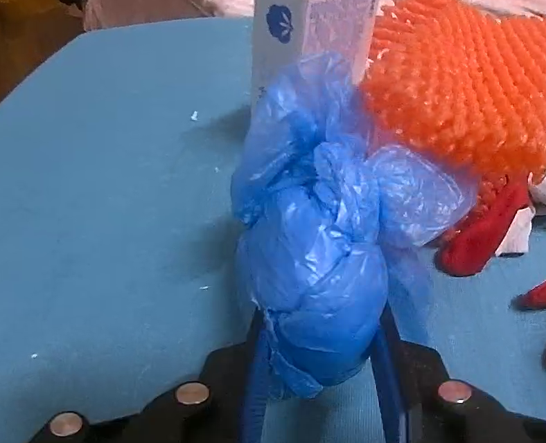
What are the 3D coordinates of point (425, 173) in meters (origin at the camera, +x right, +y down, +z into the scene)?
(0.042, -0.013, 0.113)

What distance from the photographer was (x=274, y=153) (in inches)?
4.47

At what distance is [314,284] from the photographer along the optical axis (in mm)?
100

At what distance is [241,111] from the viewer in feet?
0.904

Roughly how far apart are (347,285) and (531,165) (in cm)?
6.8

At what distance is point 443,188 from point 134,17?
3.452ft

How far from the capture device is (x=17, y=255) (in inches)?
7.65

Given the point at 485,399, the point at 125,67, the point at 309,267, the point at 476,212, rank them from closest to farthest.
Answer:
the point at 485,399
the point at 309,267
the point at 476,212
the point at 125,67

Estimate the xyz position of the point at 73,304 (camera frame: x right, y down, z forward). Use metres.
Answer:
(-0.090, 0.037, 0.174)

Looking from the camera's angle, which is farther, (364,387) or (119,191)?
(119,191)

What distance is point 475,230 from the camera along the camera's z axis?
0.168m

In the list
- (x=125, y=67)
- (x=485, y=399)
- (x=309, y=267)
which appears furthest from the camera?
(x=125, y=67)

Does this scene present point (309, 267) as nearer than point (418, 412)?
No

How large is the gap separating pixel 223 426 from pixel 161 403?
1.3cm

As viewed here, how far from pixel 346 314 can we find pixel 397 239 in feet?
0.081

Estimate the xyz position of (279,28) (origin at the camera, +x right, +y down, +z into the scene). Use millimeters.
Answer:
(1, -83, 170)

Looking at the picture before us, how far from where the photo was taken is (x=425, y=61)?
125 mm

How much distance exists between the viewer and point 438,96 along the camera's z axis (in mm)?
114

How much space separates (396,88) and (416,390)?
0.083 m

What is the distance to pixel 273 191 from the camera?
0.113 m

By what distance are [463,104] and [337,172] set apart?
4.5 centimetres

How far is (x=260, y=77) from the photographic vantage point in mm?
198

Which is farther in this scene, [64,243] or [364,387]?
[64,243]
